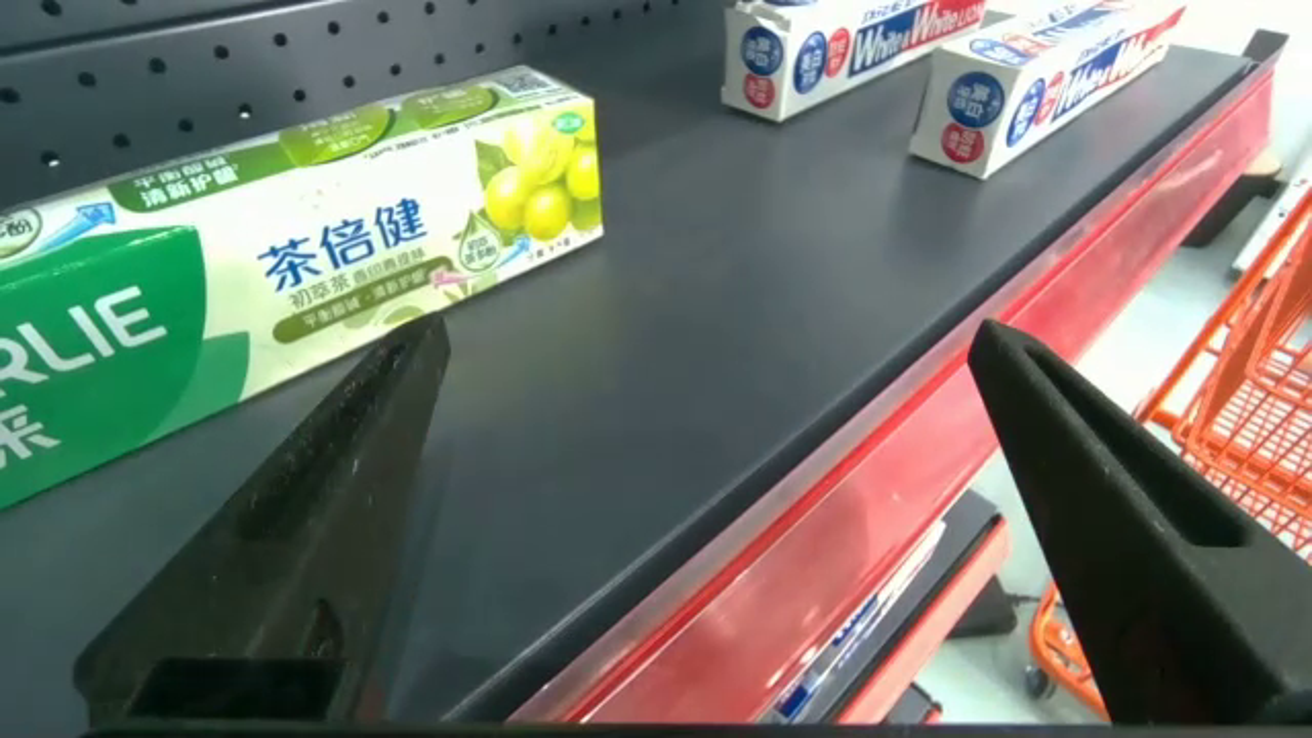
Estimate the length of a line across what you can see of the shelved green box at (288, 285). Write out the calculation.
Real span ≈ 6.6 cm
Endpoints: (226, 146), (323, 363)
Span in pixels = √((323 - 226)² + (363 - 146)²) = 238 px
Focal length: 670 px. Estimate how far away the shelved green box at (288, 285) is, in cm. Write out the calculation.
Distance = focal length · real span / span in pixels = 670 · 6.6 / 238 = 18.6 cm
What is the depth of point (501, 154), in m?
0.213
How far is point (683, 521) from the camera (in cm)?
15.6
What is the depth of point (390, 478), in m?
0.100
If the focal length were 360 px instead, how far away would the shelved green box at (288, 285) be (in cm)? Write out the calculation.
Distance = focal length · real span / span in pixels = 360 · 6.6 / 238 = 10.0 cm
